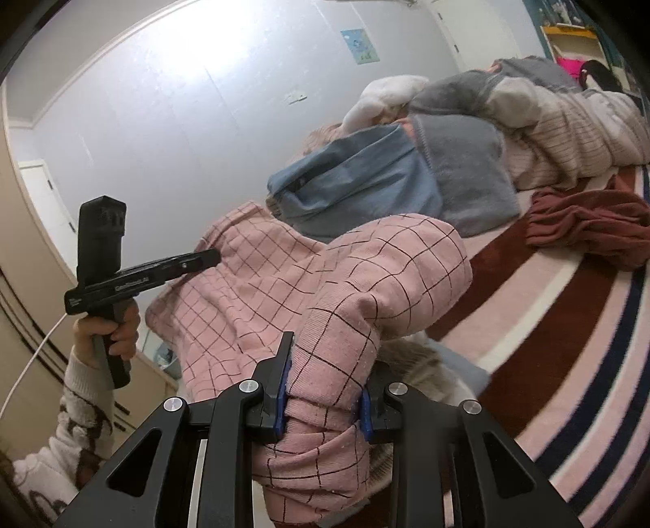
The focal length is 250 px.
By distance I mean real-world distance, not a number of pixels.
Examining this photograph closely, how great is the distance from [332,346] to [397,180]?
352 millimetres

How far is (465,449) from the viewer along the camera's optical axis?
49mm

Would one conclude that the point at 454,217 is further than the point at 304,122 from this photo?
No

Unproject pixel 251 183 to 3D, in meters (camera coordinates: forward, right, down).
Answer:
(1.849, -0.543, -0.737)

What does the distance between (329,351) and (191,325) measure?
5.91 inches

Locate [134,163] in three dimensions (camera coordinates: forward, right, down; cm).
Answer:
(141.1, -145.2, -88.5)

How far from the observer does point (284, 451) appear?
70 millimetres

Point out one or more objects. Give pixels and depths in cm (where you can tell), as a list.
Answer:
- striped blanket [569, 345]
- grey pillow [463, 171]: 35.6 cm

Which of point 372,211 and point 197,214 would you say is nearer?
point 372,211

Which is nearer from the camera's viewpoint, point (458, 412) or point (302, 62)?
point (458, 412)

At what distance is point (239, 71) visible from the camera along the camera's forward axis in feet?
4.637

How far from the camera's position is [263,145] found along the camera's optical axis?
175.8 centimetres

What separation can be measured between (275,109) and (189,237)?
1.249 metres

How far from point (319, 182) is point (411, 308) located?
348 mm

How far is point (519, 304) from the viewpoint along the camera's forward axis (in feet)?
0.765

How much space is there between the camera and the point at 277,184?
1.360 ft

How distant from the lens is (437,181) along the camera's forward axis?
1.229 feet

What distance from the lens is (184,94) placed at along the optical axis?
1333 millimetres
